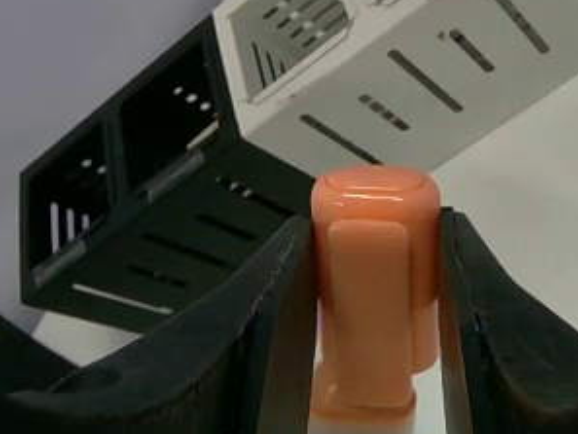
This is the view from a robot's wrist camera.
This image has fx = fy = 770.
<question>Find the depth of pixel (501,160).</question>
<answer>around 0.461 meters</answer>
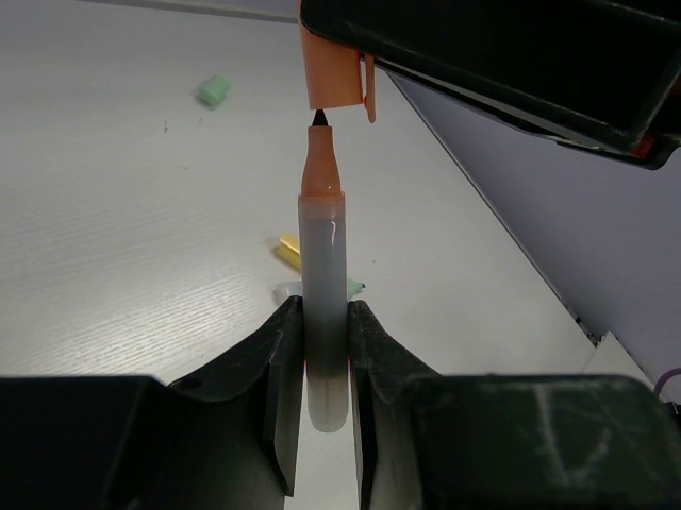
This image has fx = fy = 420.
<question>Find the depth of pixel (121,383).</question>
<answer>around 0.034 meters</answer>
